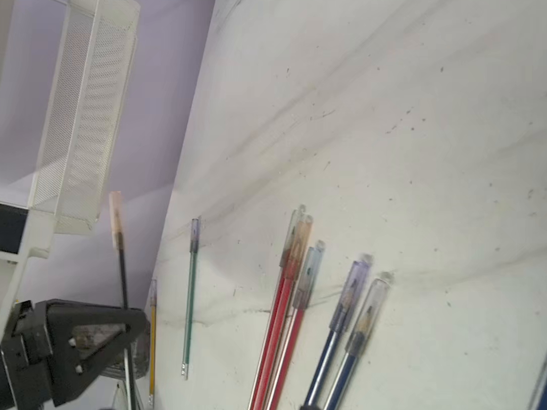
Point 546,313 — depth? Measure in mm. 167 millimetres from the camera.
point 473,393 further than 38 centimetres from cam no
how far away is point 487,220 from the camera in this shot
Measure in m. 0.195 metres from the camera.
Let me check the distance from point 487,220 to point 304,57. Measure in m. Close to 0.230 metres.
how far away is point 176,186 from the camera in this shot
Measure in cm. The camera is 59.9 centimetres from point 176,186.
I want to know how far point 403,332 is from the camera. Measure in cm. Somewhere near 21.2 centimetres.
